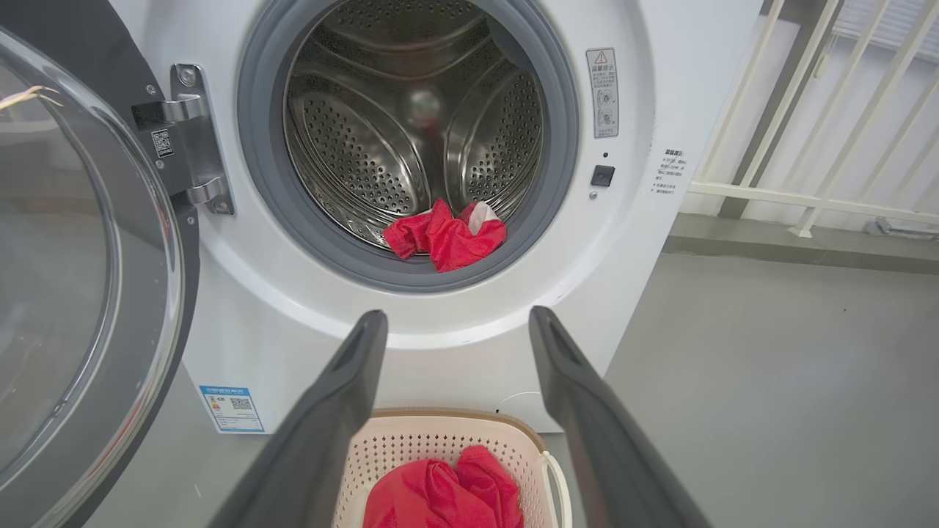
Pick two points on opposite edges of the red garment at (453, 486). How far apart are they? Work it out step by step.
Real size ≈ 19.4 cm
Edge pixels: (374, 486), (518, 486)
Size in pixels = 518 - 374 = 144 px
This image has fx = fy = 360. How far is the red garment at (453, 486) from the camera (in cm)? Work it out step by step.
Distance = focal length · real size / size in pixels = 360 · 19.4 / 144 = 48.5 cm
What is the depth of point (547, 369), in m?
0.09
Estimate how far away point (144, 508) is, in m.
0.46
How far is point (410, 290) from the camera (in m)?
0.44
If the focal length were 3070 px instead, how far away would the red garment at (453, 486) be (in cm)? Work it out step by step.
Distance = focal length · real size / size in pixels = 3070 · 19.4 / 144 = 413.6 cm
